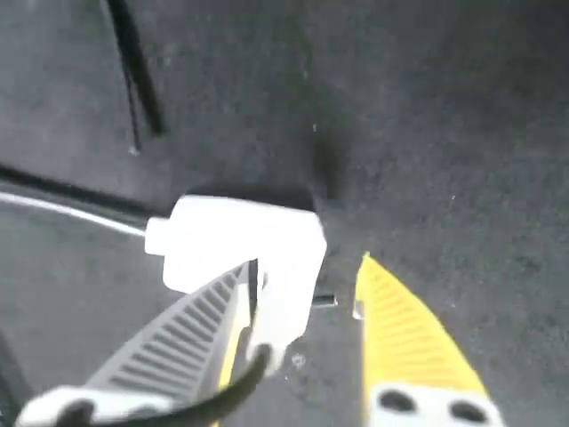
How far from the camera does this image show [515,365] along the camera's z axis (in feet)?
0.568

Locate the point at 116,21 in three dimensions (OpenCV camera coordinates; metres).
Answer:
(-0.047, -0.054, 0.118)

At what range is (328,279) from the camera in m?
0.154

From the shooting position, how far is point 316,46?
122 mm

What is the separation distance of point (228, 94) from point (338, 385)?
12.9 cm

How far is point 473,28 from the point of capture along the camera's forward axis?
122 millimetres

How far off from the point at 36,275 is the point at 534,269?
7.37 inches

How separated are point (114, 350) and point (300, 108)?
4.74 inches

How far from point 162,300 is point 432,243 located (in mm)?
104

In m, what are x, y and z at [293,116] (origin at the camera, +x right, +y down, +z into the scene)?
(0.006, -0.030, 0.130)

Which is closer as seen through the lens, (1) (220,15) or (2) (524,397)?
(1) (220,15)

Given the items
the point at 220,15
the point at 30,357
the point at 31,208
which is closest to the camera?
the point at 220,15

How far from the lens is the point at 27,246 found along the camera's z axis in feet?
0.474

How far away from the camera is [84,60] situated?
0.400 feet

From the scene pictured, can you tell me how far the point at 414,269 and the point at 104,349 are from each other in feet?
0.415

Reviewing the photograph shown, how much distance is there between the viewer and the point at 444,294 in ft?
0.518

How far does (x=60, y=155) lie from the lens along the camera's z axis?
0.133m

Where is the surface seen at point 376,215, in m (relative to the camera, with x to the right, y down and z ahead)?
(0.036, 0.003, 0.144)

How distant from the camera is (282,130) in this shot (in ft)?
0.431

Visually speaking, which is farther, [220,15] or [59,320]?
[59,320]

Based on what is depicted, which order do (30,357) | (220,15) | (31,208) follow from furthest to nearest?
(30,357) → (31,208) → (220,15)

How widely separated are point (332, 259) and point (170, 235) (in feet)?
0.195

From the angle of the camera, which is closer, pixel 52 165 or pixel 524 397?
pixel 52 165
